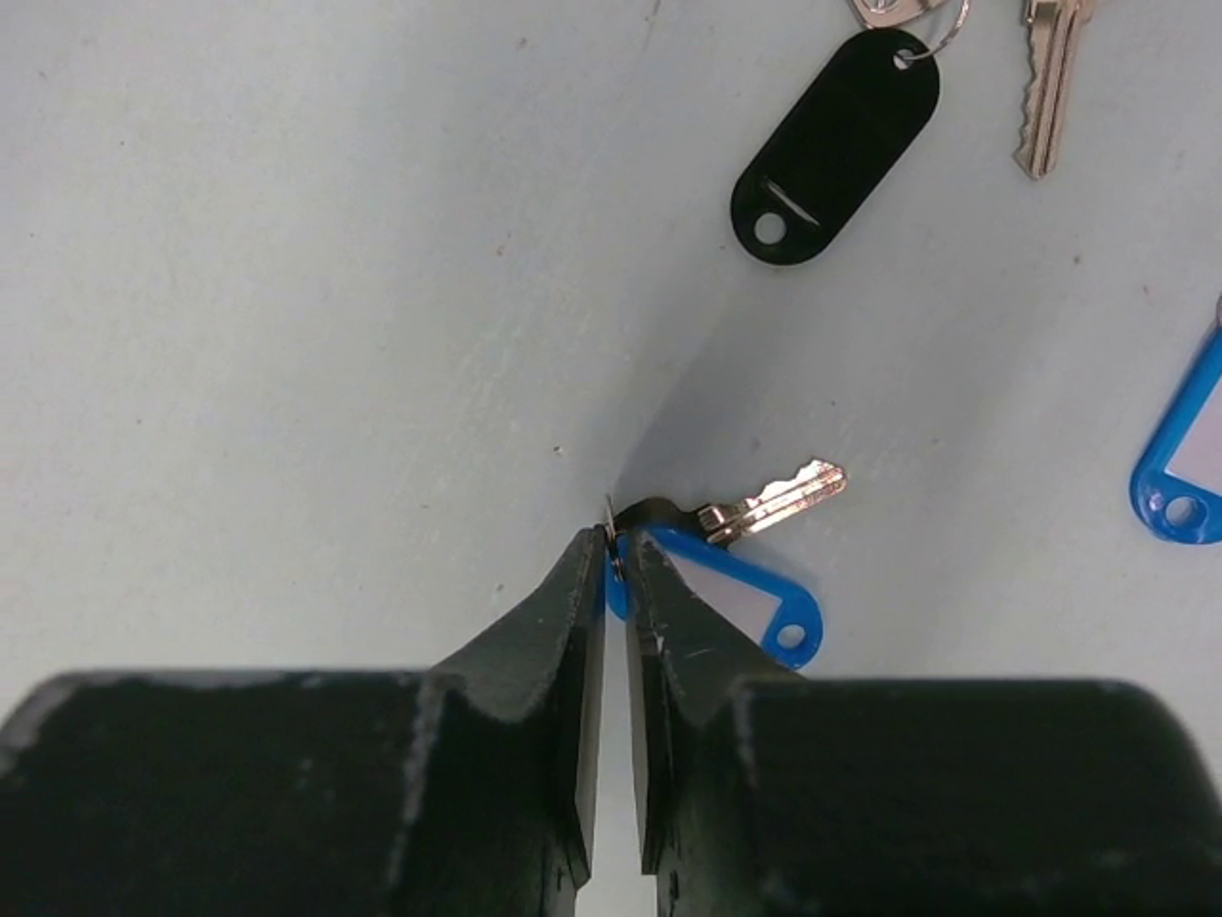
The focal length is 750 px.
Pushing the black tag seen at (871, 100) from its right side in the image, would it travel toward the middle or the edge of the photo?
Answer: the middle
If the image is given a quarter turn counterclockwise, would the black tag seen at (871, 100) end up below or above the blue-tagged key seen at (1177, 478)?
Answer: below
